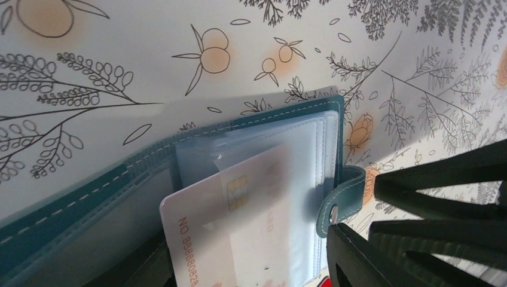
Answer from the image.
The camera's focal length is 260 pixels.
hand-frame displacement to the white credit card	1.2 centimeters to the left, then 1.2 centimeters up, then 0.2 centimeters back
